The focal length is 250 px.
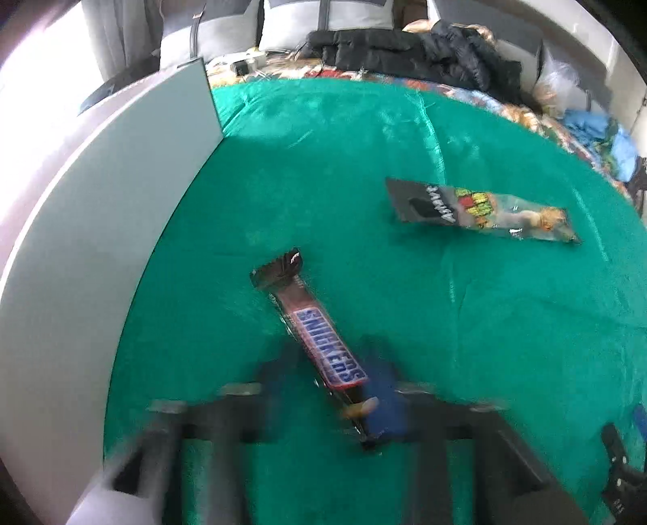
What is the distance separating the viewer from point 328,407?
0.109 meters

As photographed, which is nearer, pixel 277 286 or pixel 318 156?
pixel 277 286

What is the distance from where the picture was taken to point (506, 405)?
0.102 meters

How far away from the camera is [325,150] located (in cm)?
19.8

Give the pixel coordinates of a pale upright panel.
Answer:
(101, 242)

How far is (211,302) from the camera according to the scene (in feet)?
0.444

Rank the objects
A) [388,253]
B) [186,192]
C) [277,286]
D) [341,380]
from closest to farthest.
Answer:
[341,380], [277,286], [388,253], [186,192]

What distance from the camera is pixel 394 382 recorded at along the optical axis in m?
0.085

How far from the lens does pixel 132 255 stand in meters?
0.130

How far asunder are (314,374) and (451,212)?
0.411 feet

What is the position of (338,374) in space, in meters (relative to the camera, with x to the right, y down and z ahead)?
(0.005, 0.041, 0.100)

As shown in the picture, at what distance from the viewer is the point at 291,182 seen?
0.179 m

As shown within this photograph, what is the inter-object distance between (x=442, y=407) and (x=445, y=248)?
0.111 meters

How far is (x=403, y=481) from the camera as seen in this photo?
0.089 m

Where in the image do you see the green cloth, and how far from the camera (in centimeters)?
[404, 302], 13.4 centimeters

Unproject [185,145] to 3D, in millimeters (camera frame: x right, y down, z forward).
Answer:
(-118, -109, 161)

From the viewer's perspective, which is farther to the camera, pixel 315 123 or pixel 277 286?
pixel 315 123

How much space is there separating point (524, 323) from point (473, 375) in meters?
0.056

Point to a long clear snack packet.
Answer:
[481, 209]

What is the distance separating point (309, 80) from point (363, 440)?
42.8cm
